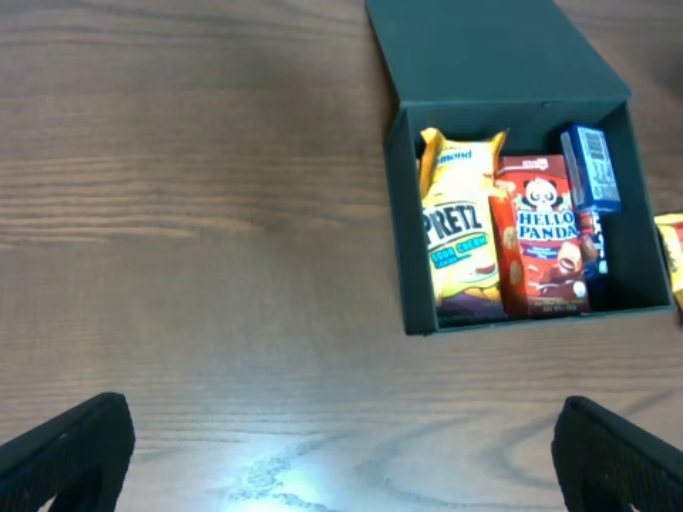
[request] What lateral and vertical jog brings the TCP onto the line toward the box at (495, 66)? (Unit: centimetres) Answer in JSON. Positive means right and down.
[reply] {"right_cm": 13.8, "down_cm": -4.4}
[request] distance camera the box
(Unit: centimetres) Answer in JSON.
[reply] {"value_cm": 40.5}
